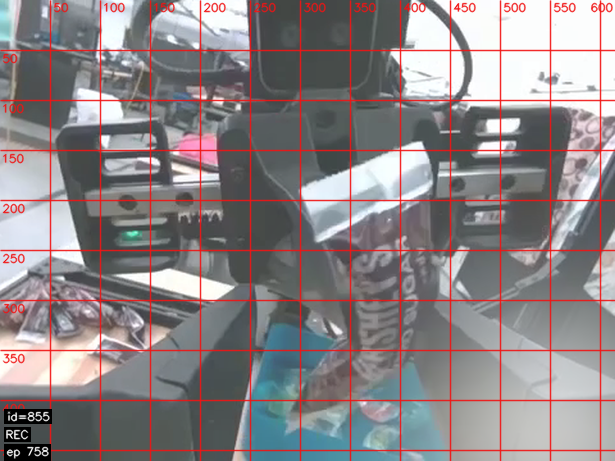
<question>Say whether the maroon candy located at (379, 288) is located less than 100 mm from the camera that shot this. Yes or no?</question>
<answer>Yes.</answer>
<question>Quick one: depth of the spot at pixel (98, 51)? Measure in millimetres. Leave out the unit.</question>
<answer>4906</answer>
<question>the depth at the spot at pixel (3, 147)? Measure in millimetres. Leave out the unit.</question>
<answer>3893</answer>
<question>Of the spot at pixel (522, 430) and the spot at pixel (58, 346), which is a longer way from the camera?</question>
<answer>spot at pixel (58, 346)</answer>
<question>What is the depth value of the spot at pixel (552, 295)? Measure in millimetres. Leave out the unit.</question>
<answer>593</answer>
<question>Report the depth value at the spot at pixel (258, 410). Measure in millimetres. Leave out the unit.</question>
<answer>429</answer>
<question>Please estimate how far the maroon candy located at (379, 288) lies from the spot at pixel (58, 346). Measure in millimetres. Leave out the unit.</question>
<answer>533</answer>
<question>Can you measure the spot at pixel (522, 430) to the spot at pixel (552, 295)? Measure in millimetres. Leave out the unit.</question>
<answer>621</answer>
